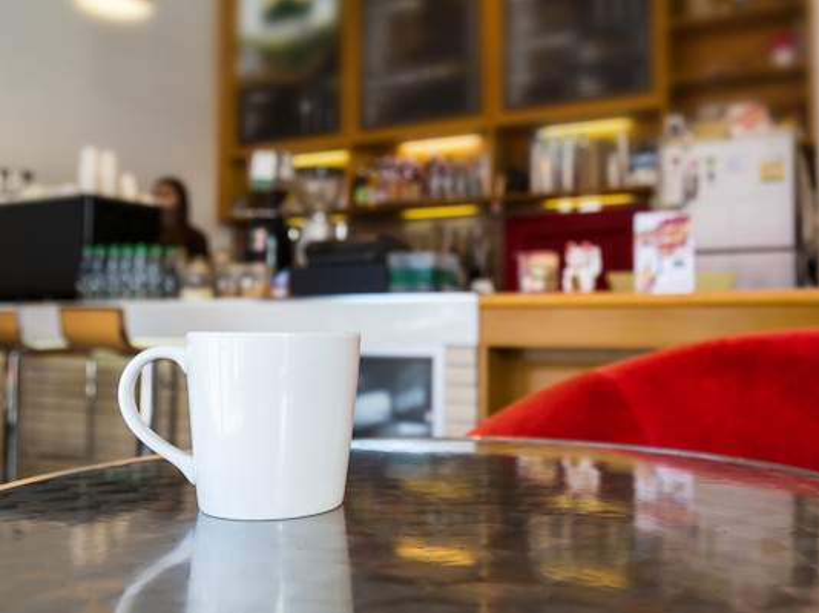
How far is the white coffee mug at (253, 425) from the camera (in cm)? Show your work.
Endpoints: (120, 413), (354, 413)
Real size ≈ 14.2 cm
Size in pixels = 354 − 120 = 234 px
Focal length ≈ 770 px
Distance from the camera = focal length × real size / size in pixels = 770 × 14.2 / 234 = 46.7 cm
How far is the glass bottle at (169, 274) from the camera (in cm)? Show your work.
Endpoints: (170, 245), (170, 297)
Real size ≈ 21.3 cm
Size in pixels = 297 − 245 = 52 px
Distance from the camera = focal length × real size / size in pixels = 770 × 21.3 / 52 = 315.4 cm
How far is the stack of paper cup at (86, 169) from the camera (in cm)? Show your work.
Endpoints: (88, 145), (87, 192)
Real size ≈ 21.6 cm
Size in pixels = √((88 − 87)² + (192 − 145)²) = 47 px
Distance from the camera = focal length × real size / size in pixels = 770 × 21.6 / 47 = 353.9 cm
